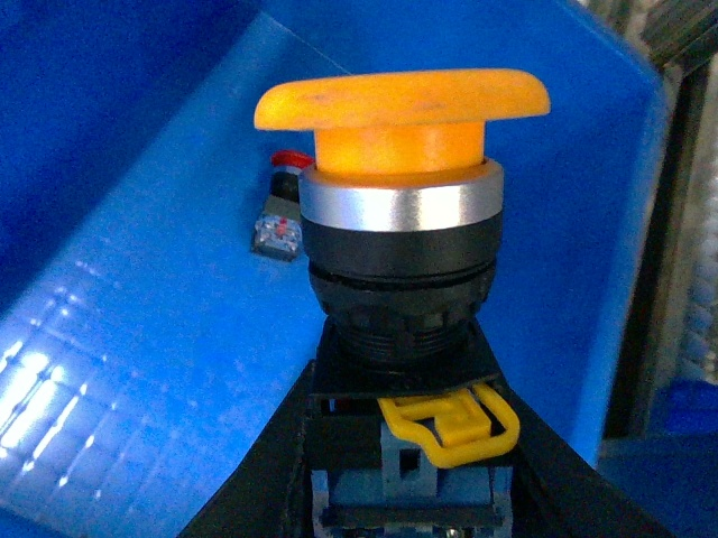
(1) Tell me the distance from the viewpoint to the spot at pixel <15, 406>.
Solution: 251 mm
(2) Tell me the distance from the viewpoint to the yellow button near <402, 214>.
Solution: 62 mm
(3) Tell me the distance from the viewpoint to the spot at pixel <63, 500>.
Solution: 248 mm
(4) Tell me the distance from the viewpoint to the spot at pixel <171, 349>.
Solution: 292 mm
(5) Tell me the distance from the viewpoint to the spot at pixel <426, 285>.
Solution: 65 mm
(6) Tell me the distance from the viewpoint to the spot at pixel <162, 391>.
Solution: 282 mm
